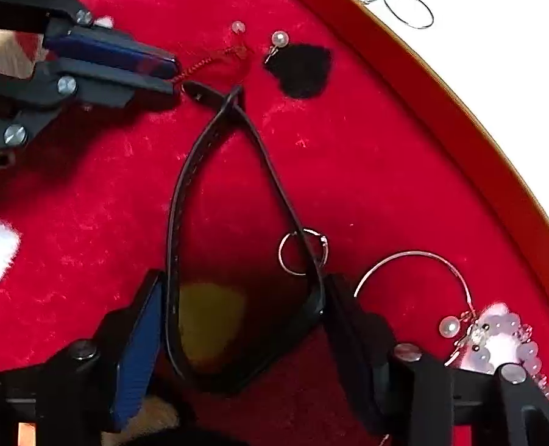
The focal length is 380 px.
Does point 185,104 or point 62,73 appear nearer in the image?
point 62,73

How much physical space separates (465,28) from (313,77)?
0.295ft

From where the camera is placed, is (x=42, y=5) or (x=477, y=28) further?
(x=477, y=28)

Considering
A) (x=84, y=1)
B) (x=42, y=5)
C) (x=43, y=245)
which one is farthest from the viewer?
(x=84, y=1)

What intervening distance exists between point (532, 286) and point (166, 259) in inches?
5.77

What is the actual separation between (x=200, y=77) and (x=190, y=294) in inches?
3.69

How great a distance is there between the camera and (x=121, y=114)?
15.2 cm

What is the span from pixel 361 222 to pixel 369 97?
55 mm

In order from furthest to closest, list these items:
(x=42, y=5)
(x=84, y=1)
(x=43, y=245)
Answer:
(x=84, y=1) → (x=43, y=245) → (x=42, y=5)

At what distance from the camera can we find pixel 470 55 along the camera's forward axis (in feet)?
0.500

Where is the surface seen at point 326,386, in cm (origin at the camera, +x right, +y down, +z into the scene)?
(2.0, 5.9, 12.6)

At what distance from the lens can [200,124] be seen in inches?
5.86

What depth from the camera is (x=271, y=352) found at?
118 millimetres

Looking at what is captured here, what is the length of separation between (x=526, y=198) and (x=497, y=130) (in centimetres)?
4.9

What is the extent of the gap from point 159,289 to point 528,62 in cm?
20.2

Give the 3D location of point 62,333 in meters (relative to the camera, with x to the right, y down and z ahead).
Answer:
(-0.085, 0.048, 0.132)

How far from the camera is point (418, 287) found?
0.132 m

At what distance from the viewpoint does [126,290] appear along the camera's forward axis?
0.135 metres

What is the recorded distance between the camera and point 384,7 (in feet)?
0.529

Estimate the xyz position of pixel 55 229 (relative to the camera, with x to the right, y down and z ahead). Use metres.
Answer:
(-0.093, 0.005, 0.142)

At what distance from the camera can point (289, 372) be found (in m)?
0.127

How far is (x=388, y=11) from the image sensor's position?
161 millimetres
